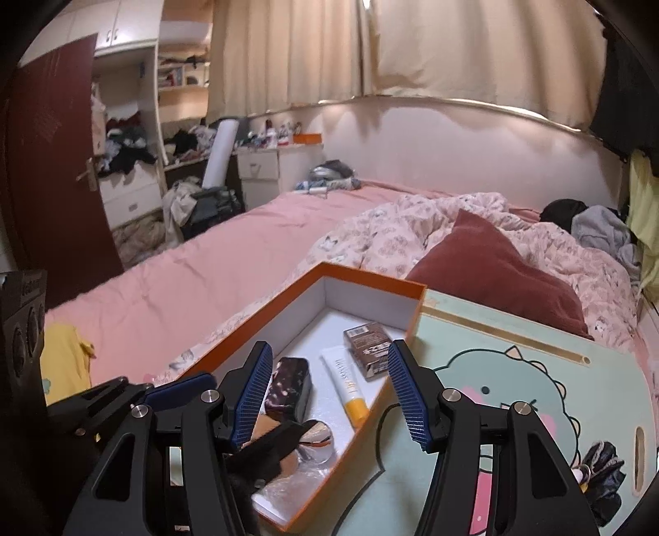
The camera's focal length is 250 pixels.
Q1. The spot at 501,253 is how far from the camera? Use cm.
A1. About 34.1 cm

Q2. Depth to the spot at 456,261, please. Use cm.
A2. About 36.3 cm

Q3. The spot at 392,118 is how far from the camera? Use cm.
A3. About 116.7 cm

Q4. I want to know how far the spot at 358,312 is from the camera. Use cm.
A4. About 30.1 cm

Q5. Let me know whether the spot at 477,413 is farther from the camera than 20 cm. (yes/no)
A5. No

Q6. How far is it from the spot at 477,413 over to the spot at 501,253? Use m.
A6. About 0.376 m

